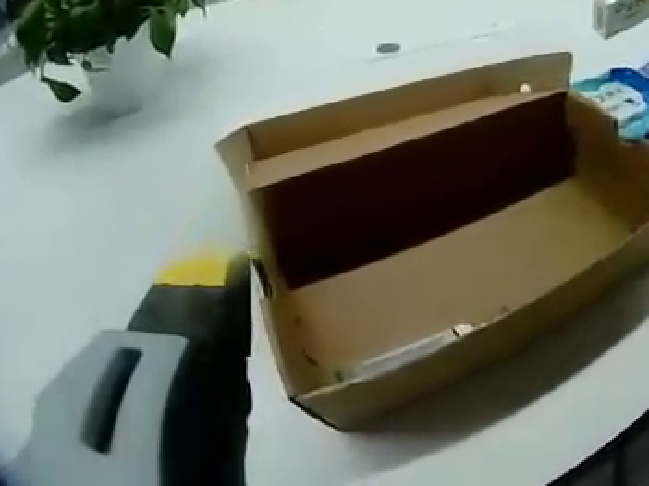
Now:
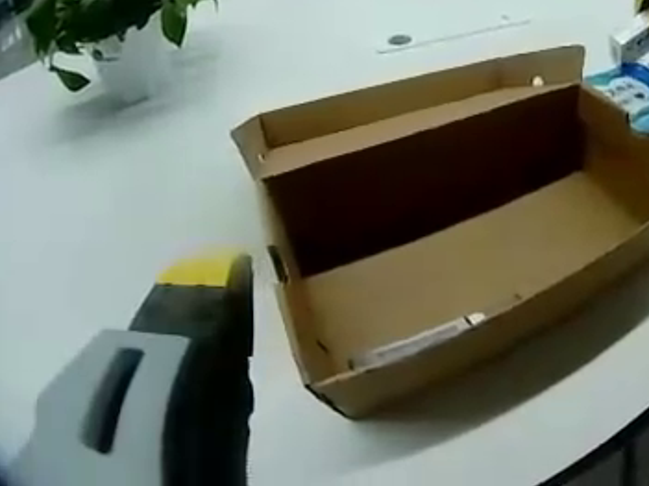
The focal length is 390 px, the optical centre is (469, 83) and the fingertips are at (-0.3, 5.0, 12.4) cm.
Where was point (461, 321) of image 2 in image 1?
[448, 333]
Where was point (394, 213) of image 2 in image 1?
[381, 224]
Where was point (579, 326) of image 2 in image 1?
[569, 335]
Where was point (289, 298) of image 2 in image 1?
[273, 311]
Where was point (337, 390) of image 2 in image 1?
[323, 403]
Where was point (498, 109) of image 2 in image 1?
[485, 118]
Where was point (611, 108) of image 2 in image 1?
[599, 114]
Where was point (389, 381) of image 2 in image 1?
[375, 394]
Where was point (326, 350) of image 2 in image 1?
[313, 362]
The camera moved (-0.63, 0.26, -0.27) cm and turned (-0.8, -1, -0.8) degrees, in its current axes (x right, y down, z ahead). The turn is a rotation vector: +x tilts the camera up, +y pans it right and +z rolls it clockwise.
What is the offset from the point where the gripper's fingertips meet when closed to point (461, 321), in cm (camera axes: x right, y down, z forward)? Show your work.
Match in image 1: (448, 333)
Lens distortion: too large to triangulate
Estimated depth ≈ 21.4 cm
Right of the camera ≈ -0.5 cm
Down from the camera ≈ 15.1 cm
Offset = (right, down, depth) − fingertips = (-0.5, 15.1, 21.4) − (-0.3, 5.0, 12.4) = (-0.2, 10.1, 9.0) cm
Between the fingers? no
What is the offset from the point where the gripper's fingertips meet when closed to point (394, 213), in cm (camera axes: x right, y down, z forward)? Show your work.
Match in image 1: (381, 224)
Lens distortion: small
With the camera's turn undone = (381, 224) rotated by (0.8, 1, 0.8) degrees = (387, 216)
Disparity in x = 387 − 394 = -7 px, too small to triangulate
Estimated depth ≈ 30.4 cm
Right of the camera ≈ -6.1 cm
Down from the camera ≈ 10.7 cm
Offset = (right, down, depth) − fingertips = (-6.1, 10.7, 30.4) − (-0.3, 5.0, 12.4) = (-5.8, 5.7, 18.0) cm
Between the fingers? no
